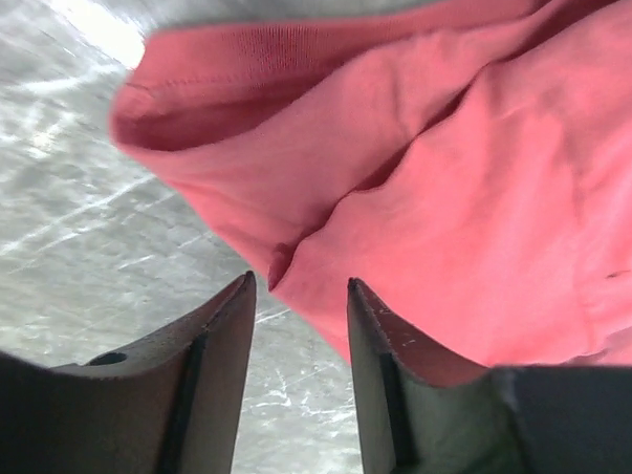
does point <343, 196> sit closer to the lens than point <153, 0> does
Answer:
No.
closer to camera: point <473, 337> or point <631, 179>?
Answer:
point <631, 179>
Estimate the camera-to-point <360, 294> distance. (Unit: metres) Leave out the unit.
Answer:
0.122
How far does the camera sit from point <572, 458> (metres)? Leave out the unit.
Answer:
0.029
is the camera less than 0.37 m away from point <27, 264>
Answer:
Yes.
